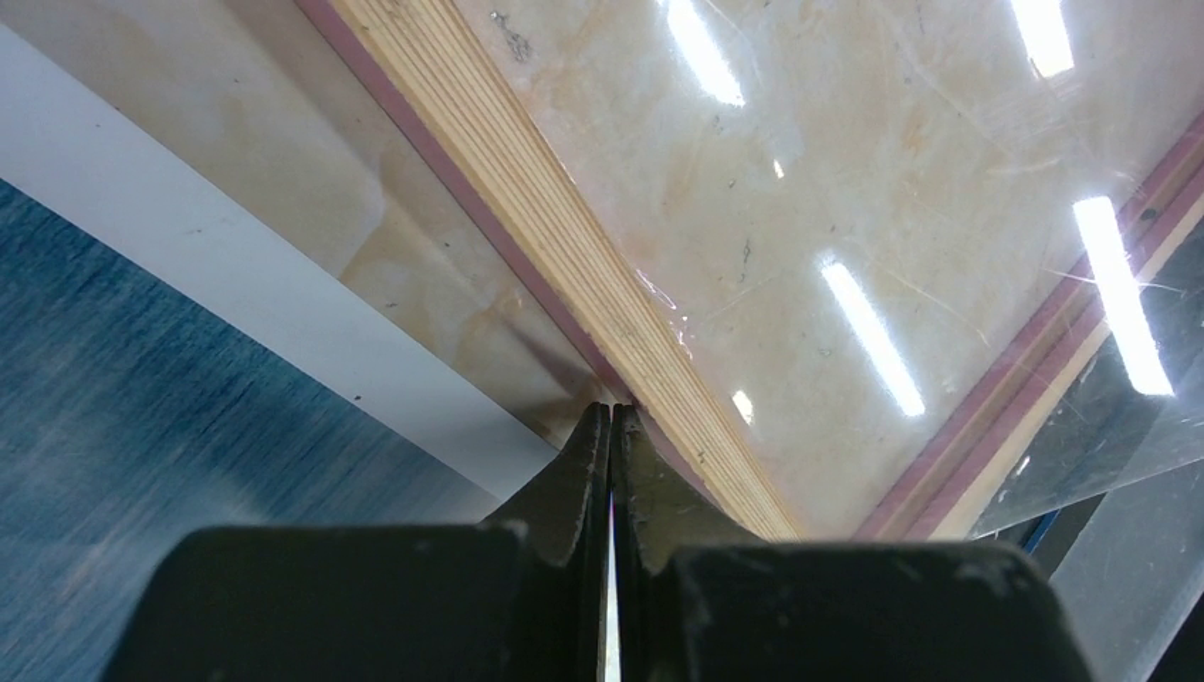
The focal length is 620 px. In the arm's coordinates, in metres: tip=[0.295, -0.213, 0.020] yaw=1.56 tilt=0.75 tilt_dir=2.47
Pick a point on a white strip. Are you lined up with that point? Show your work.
White strip: pixel (81, 159)
Going straight down, the gripper lands at: (600, 411)
Error right in the image ≈ -0.090 m
Error up in the image ≈ 0.061 m
Image right, in the arm's axes = (cos(yaw), sin(yaw)) = (cos(1.56), sin(1.56)) = (0.011, 1.000)
Image up, in the arm's axes = (-sin(yaw), cos(yaw)) = (-1.000, 0.011)
Move = error right · image right + error up · image up = -0.090 · (0.011, 1.000) + 0.061 · (-1.000, 0.011) = (-0.062, -0.089) m
New position = tip + move = (0.295, -0.213) + (-0.062, -0.089) = (0.233, -0.302) m
Distance to move = √((-0.062)² + (-0.089)²) = 0.108 m
Lined up (within 0.02 m)? 0.108 ≥ 0.02, so no
